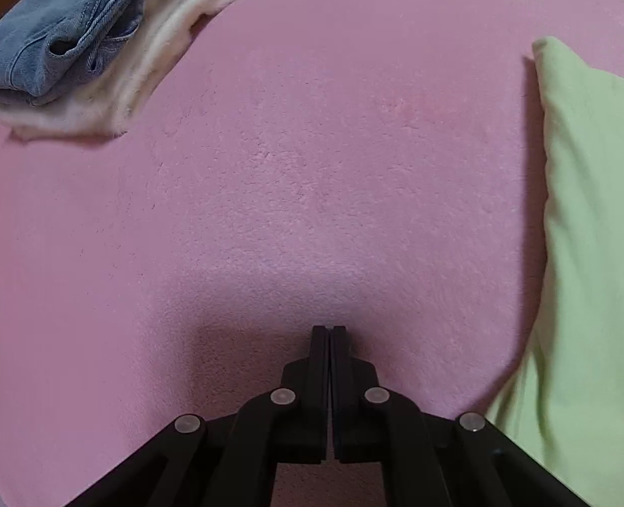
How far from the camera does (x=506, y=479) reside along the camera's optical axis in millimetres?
47

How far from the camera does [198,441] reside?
6.1cm

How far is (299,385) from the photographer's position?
3.33 inches

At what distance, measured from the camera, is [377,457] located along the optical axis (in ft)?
0.207

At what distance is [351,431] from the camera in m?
0.067

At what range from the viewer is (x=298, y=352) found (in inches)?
4.89

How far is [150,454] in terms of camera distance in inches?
2.14

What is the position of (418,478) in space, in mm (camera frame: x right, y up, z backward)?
(20, -44, -46)

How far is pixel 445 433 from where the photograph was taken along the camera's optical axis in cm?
6.4

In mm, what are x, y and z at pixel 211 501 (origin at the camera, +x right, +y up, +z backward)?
(-20, -46, -42)

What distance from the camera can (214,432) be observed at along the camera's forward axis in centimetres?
6.8

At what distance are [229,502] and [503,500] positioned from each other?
2.10 inches

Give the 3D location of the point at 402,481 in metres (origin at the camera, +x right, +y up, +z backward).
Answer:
(0.017, -0.044, -0.046)
